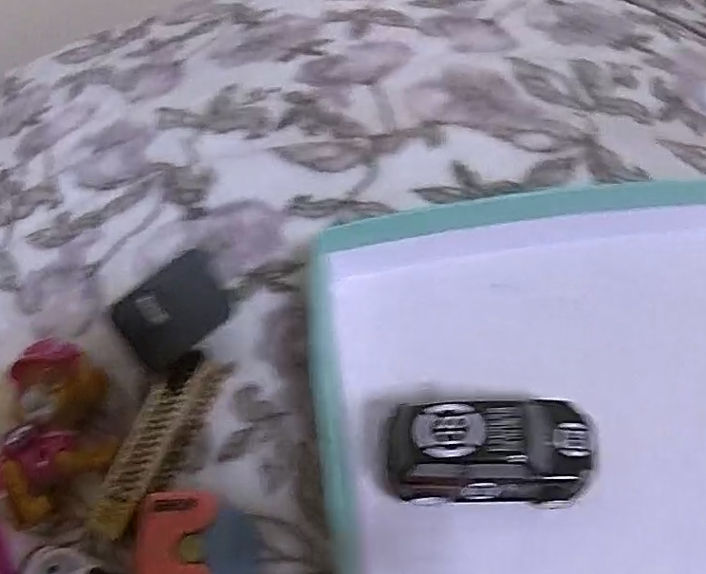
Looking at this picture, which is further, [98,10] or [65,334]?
[98,10]

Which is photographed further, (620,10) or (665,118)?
(620,10)

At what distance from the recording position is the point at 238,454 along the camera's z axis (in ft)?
0.676

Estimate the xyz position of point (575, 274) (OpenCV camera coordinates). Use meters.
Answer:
(0.091, -0.009, 0.228)

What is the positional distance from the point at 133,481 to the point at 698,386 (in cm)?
21.5

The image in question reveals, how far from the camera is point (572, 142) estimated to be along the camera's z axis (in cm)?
27.4

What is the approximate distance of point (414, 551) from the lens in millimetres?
175

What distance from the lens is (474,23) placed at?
13.73 inches

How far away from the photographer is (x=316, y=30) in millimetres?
367

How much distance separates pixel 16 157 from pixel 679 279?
0.400 meters

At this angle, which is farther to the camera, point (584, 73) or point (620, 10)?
point (620, 10)

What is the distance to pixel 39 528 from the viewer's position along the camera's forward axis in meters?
0.198

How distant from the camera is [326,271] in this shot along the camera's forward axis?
8.76 inches

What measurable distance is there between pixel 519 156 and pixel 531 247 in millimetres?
59

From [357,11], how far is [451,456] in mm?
321

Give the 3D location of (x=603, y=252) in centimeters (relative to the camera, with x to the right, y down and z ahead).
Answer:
(10.6, -2.0, 23.3)

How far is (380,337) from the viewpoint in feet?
0.733

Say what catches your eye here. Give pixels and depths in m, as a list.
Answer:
- patterned comb (158, 436): 0.196 m
- black toy car (491, 451): 0.164 m
